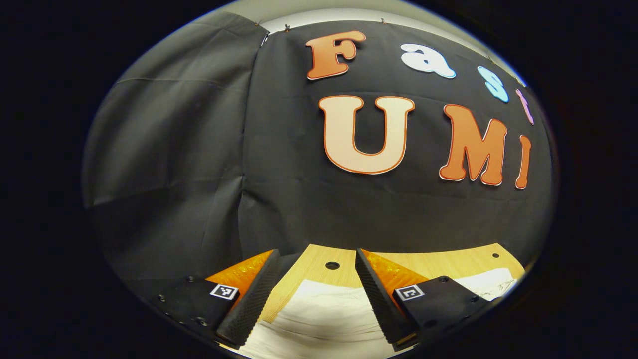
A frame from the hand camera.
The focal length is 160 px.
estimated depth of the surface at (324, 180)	24 inches
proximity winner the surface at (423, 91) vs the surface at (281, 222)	the surface at (423, 91)
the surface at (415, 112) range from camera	17 inches
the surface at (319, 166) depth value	24 inches
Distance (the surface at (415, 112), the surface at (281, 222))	29 inches
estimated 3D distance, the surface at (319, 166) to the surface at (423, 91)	21 inches
